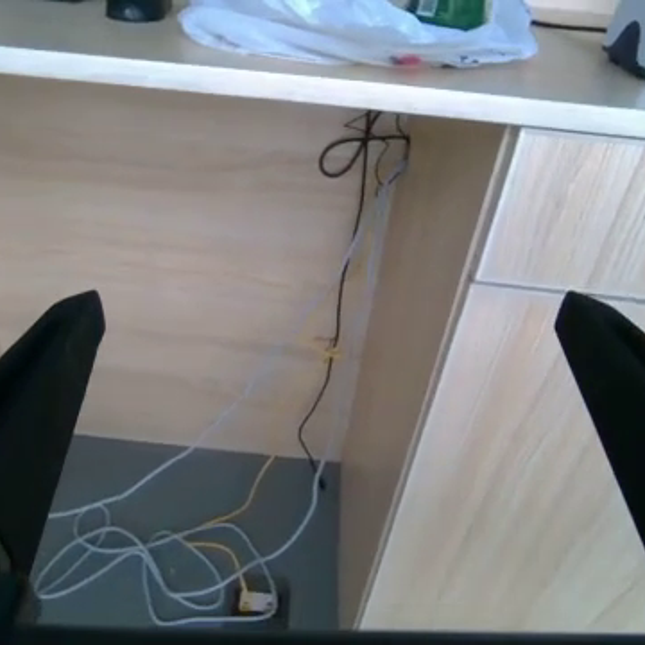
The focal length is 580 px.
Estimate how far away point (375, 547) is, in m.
0.802
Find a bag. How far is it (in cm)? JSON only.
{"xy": [330, 33], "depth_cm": 42.9}
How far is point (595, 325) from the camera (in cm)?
11.9
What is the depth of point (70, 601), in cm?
114.8
